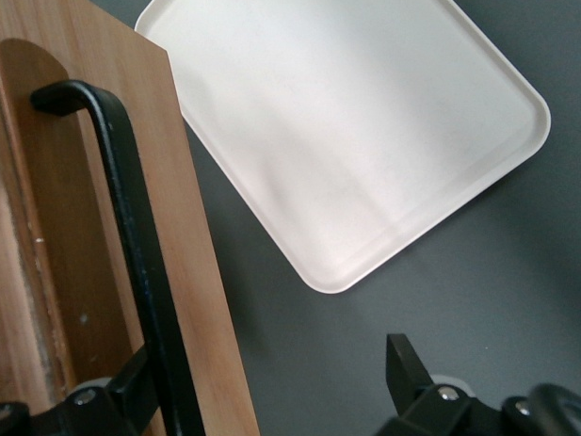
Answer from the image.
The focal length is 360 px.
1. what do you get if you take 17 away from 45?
45 minus 17 is 28.
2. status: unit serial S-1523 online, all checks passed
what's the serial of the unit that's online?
it's S-1523
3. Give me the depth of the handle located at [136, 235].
about 11.9 centimeters
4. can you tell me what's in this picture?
a white tray with rounded corners lies on a grey surface, next to a wooden piece with a long black bar handle, and black gripper parts show at the bottom edge.
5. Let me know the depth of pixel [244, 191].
about 39.3 centimeters
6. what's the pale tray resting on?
it's resting on a flat dark grey surface.
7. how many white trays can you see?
there's one white tray.
